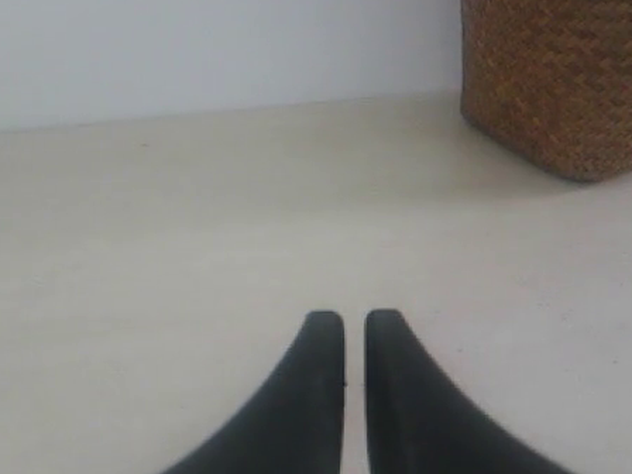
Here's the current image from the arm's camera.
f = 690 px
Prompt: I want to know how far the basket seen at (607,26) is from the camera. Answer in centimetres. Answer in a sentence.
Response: The estimated depth of the basket seen at (607,26) from the camera is 44.4 centimetres.

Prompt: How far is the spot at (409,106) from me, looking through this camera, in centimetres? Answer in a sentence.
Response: The range from the camera to the spot at (409,106) is 65.8 centimetres.

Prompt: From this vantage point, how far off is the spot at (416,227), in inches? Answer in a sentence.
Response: The camera sees the spot at (416,227) at a depth of 19.2 inches.

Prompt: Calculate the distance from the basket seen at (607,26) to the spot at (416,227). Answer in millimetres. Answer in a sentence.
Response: The straight-line distance between the basket seen at (607,26) and the spot at (416,227) is 184 millimetres.

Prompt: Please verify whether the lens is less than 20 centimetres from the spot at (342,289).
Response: No

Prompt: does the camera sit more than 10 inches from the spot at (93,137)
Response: Yes

